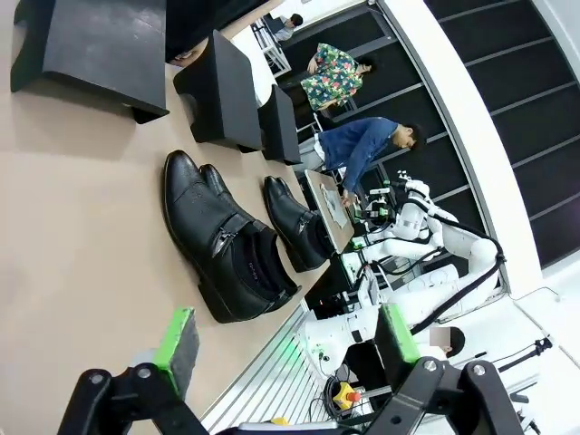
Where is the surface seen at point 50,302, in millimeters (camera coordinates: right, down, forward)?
(-205, 68, 233)

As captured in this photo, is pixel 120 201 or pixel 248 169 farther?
pixel 248 169

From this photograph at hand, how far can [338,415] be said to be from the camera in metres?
1.056

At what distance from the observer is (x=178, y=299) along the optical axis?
0.414 m

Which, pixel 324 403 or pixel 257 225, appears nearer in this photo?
pixel 257 225

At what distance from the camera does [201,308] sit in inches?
17.87

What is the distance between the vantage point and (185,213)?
17.49 inches

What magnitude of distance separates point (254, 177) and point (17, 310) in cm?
73.5

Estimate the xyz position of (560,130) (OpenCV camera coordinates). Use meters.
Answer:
(4.016, -1.370, 3.394)

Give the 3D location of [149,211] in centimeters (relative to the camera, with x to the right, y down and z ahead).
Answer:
(-18.5, -1.8, 42.9)

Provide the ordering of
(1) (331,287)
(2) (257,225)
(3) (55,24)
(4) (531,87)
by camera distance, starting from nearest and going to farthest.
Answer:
(3) (55,24) < (2) (257,225) < (1) (331,287) < (4) (531,87)

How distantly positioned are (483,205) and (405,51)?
244.9 centimetres

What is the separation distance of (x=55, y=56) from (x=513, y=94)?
16.599 ft

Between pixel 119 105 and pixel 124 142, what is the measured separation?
0.223 feet

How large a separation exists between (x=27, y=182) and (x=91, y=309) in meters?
0.140

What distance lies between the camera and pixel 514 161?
371.6cm

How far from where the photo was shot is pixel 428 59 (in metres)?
3.849

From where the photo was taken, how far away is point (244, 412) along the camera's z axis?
0.648 metres

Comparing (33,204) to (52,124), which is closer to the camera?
(33,204)

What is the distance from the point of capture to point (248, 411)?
0.666 meters

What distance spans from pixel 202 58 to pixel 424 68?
4.345 meters

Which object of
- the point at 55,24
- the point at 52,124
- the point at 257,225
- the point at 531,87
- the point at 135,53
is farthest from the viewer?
the point at 531,87

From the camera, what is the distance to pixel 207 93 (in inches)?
23.71
